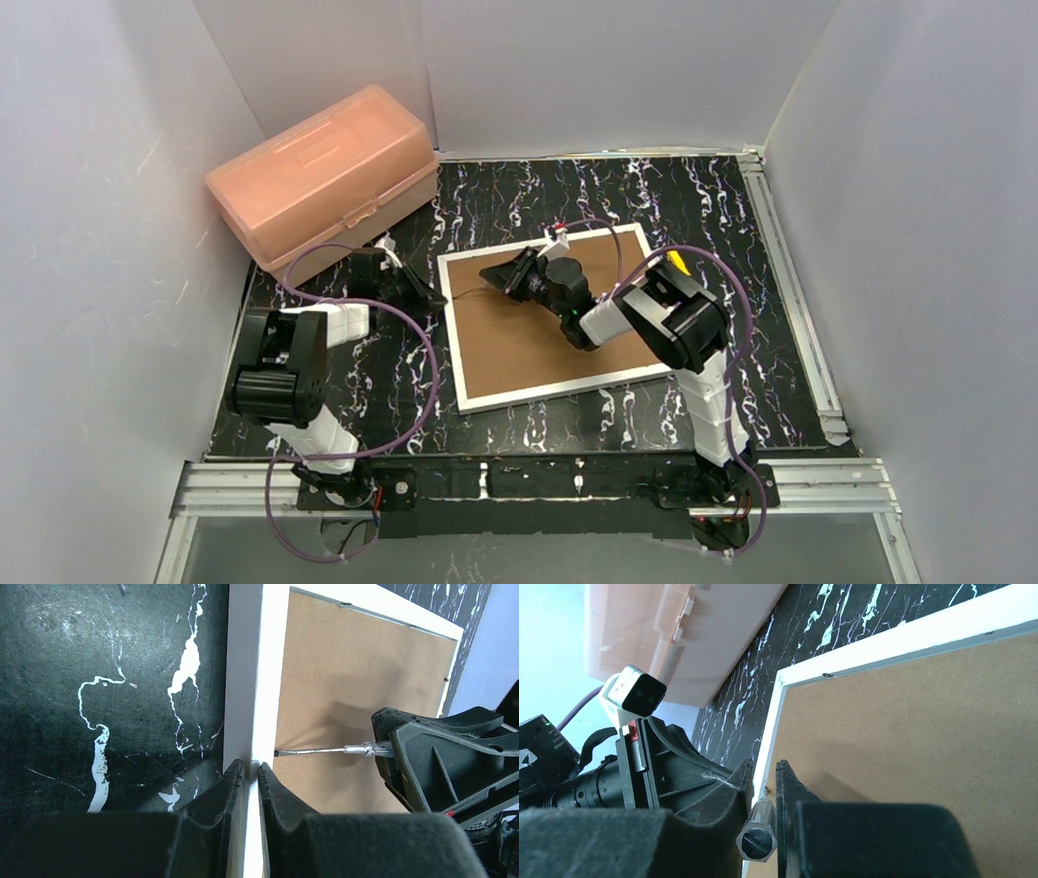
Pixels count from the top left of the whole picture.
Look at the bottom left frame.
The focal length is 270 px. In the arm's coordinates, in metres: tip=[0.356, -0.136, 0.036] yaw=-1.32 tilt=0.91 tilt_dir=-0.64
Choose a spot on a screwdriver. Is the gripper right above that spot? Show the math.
Screwdriver: at (318, 750)
Where the gripper would land: (226, 754)
Gap right in the image ≈ 0.079 m
Gap up in the image ≈ -0.017 m
Image right, in the arm's axes = (cos(yaw), sin(yaw)) = (cos(-1.32), sin(-1.32)) = (0.248, -0.969)
Image up, in the arm's axes = (-sin(yaw), cos(yaw)) = (0.969, 0.248)
Move = gap right · image right + gap up · image up = 0.079 · (0.248, -0.969) + (-0.017) · (0.969, 0.248) = (0.003, -0.081) m
New position = tip + move = (0.356, -0.136) + (0.003, -0.081) = (0.359, -0.217) m
Length of the move = √(0.003² + (-0.081)²) = 0.081 m
Lined up (within 0.02 m)? 0.081 ≥ 0.02, so no
